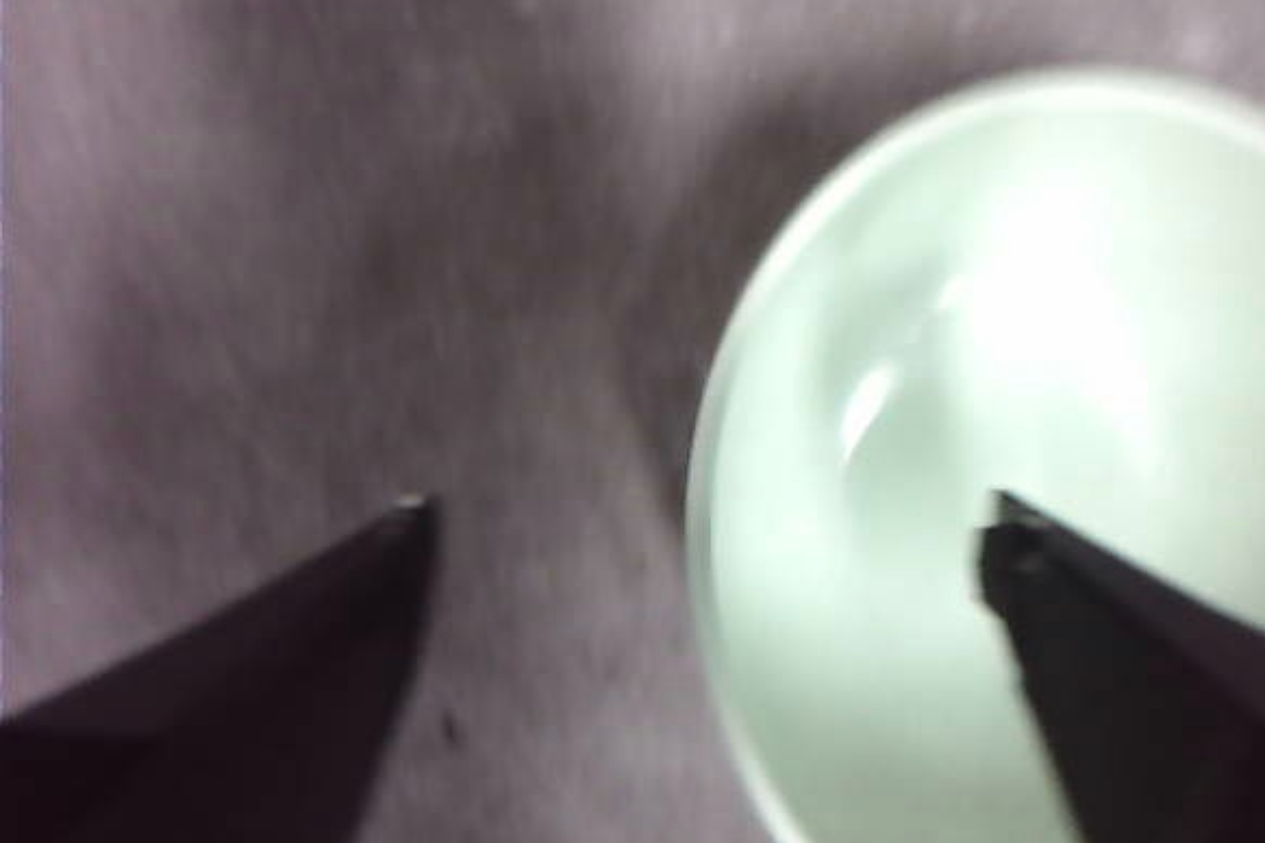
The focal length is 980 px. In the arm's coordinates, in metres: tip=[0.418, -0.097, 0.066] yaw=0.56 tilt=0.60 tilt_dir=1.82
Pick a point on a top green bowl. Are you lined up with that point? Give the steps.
Top green bowl: pixel (1094, 294)
Going straight down, the gripper lands at: (711, 526)
Gap right in the picture ≈ 0.081 m
Gap up in the picture ≈ 0.043 m
Picture right, in the arm's axes = (cos(yaw), sin(yaw)) = (cos(0.56), sin(0.56)) = (0.847, 0.531)
Picture up, in the arm's axes = (-sin(yaw), cos(yaw)) = (-0.531, 0.847)
Move = gap right × picture right + gap up × picture up = 0.081 × (0.847, 0.531) + 0.043 × (-0.531, 0.847) = (0.046, 0.079) m
New position = tip + move = (0.418, -0.097) + (0.046, 0.079) = (0.464, -0.018) m
Distance to move = √(0.046² + 0.079²) = 0.091 m
Lined up (within 0.02 m)? 0.091 ≥ 0.02, so no
